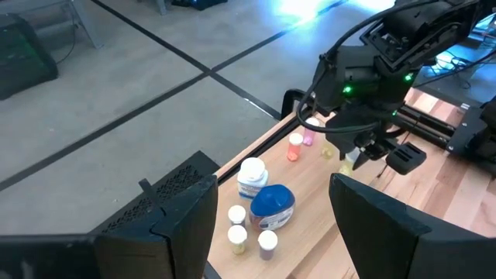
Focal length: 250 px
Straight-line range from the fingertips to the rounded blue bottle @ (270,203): 27 centimeters.
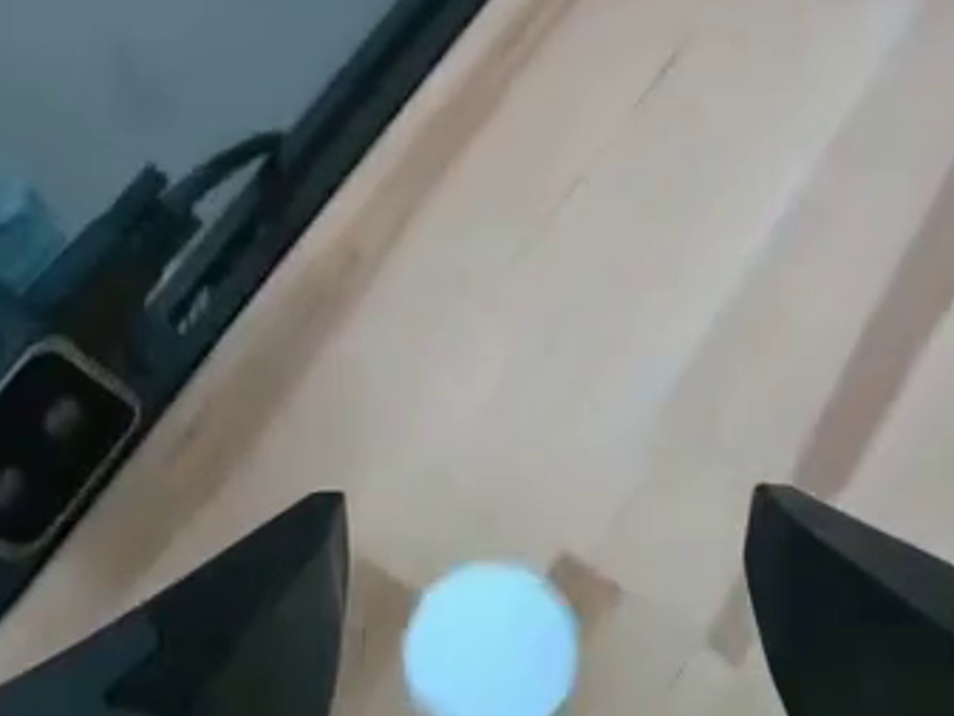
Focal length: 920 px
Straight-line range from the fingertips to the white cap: 4 centimeters.
